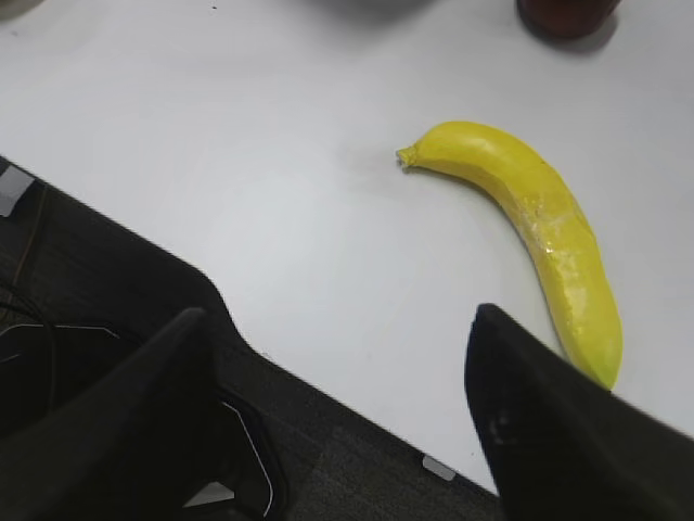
Q1. Please report the distance between the lens and the spot at (64, 160). Report lengths in metres.
A1. Roughly 0.330 metres from the viewpoint.

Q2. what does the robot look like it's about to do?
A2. probably pick up the banana

Q3. Depth reading at the spot at (495, 240)? Report lengths in metres.
A3. Close to 0.323 metres.

Q4. Are the camera and the spot at (310, 84) separated by more than 0.1 metres?
A4. yes

Q5. From this vantage point, how far off is the banana @ (531, 217)? Report lengths in metres.
A5. Close to 0.301 metres.

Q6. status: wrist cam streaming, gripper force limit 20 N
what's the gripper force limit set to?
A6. The gripper force limit is 20 N.

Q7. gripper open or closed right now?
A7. The gripper is open.

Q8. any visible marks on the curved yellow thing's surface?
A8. pale, shiny scuff-like patches

